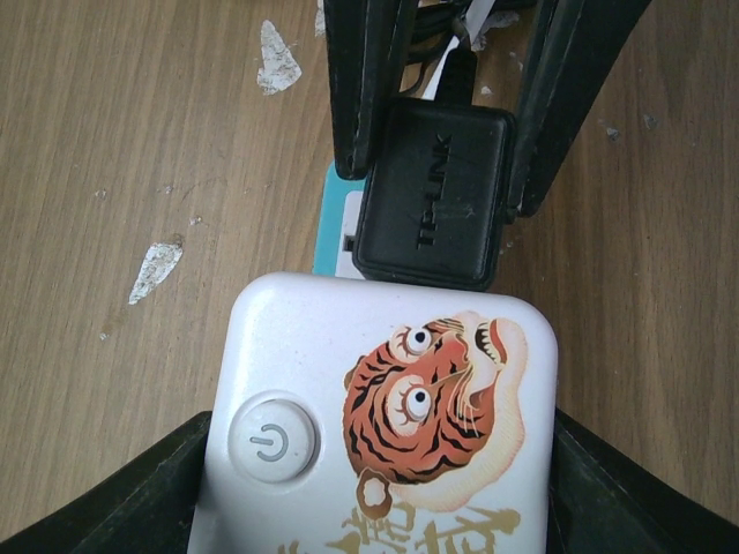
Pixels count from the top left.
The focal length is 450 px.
If the arm carries something sideways from the power button at <273, 433> to the plug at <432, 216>, which direction does it move across the picture, left or right? right
Would it be a mistake to describe the power button at <273, 433> as being to the right of the plug in this photo? yes
With image rows numbered from the top starting at zero, is the row number of the power button at <273, 433> larger than that of the plug? yes
